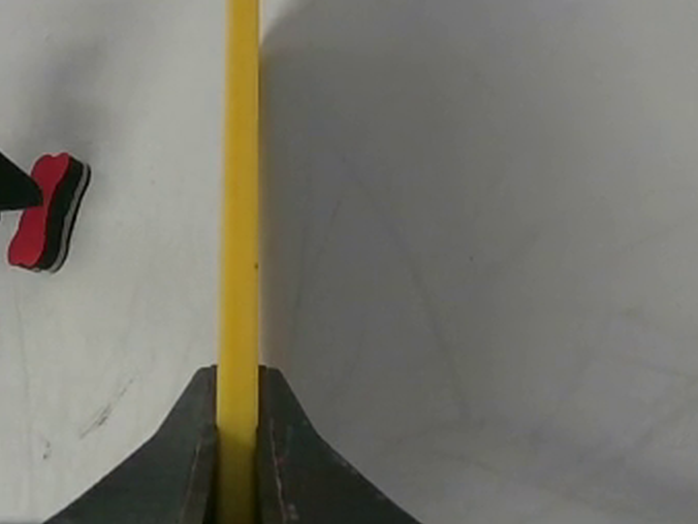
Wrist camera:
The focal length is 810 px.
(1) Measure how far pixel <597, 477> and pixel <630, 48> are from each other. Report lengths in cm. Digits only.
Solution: 14.5
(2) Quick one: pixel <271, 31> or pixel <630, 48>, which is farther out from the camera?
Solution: pixel <271, 31>
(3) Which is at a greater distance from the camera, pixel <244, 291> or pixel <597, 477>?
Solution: pixel <597, 477>
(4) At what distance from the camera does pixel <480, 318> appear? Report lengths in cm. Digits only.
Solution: 28.7
